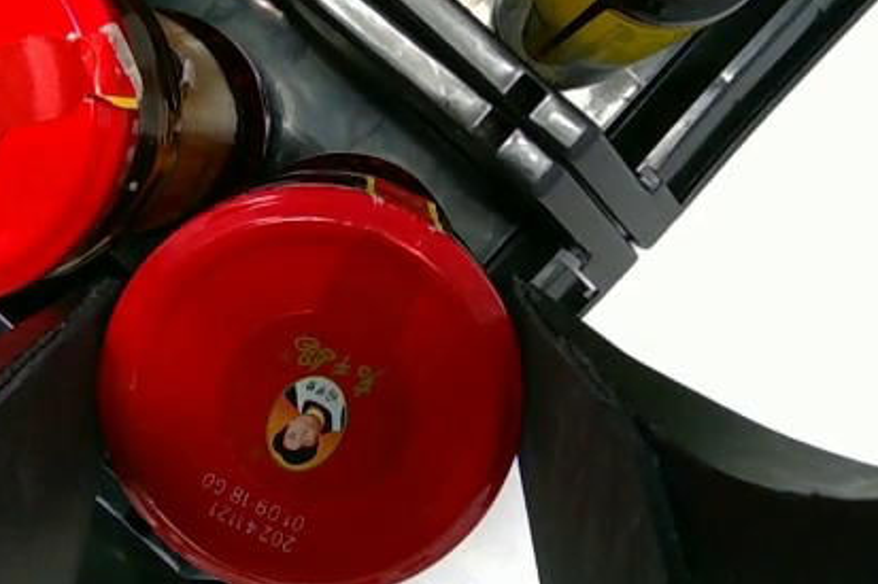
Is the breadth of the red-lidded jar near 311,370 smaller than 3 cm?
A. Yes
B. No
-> B.
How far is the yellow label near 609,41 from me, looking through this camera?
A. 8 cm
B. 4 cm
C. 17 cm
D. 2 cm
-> C.
